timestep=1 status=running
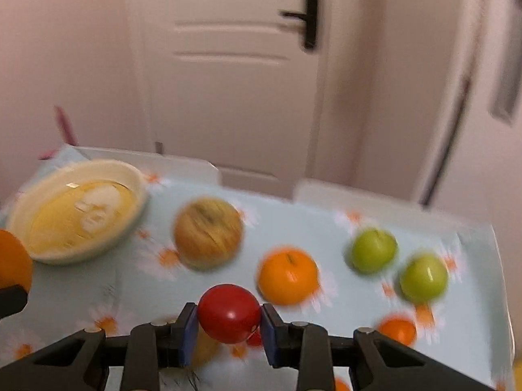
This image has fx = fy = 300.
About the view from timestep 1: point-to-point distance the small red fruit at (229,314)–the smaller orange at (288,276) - 0.144 metres.
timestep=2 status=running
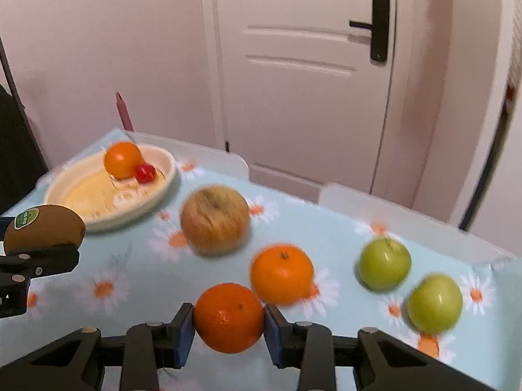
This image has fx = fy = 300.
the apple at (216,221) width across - 0.069 metres.
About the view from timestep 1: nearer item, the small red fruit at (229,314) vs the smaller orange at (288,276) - The small red fruit.
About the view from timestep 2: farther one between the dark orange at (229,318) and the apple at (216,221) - The apple.
